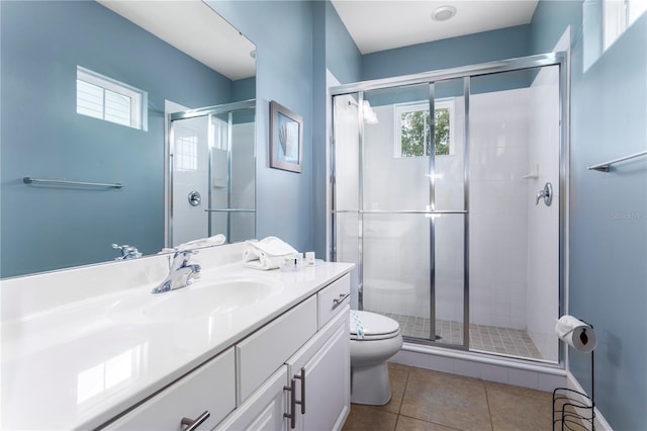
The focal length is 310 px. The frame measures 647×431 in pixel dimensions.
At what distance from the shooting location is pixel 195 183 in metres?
1.30

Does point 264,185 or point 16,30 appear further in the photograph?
point 264,185

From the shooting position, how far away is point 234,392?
0.72 meters

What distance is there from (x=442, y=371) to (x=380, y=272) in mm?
889

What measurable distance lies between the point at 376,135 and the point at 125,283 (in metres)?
2.23

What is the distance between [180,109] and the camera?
1.21 metres

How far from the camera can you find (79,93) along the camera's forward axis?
85cm

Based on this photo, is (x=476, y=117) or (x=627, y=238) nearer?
(x=627, y=238)

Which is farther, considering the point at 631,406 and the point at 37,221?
the point at 631,406

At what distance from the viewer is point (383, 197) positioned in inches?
105

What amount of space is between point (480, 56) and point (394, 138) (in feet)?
4.17

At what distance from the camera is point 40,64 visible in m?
0.78

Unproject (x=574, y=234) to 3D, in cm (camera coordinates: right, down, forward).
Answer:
(148, 11, 182)

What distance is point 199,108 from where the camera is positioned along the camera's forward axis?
130 centimetres

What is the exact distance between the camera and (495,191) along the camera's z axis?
2656 mm

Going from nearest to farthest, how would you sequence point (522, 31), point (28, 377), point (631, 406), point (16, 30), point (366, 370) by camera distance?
1. point (28, 377)
2. point (16, 30)
3. point (631, 406)
4. point (366, 370)
5. point (522, 31)

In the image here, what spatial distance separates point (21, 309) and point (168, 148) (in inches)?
25.2

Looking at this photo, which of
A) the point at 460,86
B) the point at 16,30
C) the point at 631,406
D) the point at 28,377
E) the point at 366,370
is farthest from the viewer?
the point at 460,86

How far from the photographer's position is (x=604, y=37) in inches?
59.1

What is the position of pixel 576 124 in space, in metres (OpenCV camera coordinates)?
(1.46, -0.52, 1.79)

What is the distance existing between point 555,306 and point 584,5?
1.73 m

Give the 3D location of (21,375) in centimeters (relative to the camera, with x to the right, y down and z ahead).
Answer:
(-50, 26, 51)

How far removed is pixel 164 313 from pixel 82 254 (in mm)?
284
